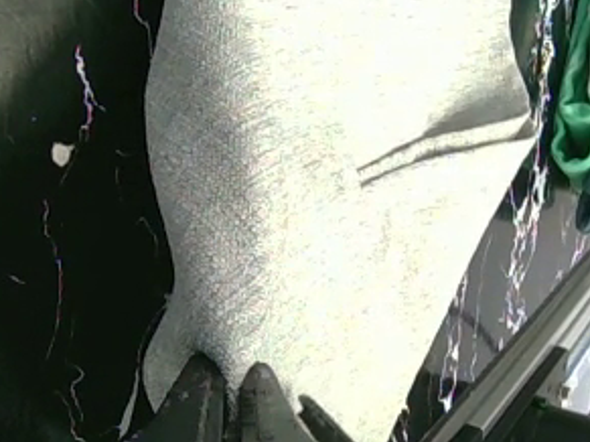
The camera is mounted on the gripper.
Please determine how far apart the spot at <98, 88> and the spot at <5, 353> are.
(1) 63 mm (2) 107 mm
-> 1
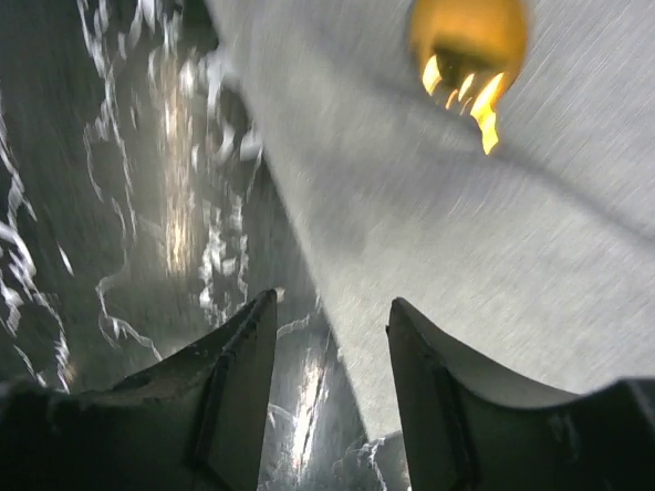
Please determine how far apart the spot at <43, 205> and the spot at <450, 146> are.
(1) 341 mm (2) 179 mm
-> 2
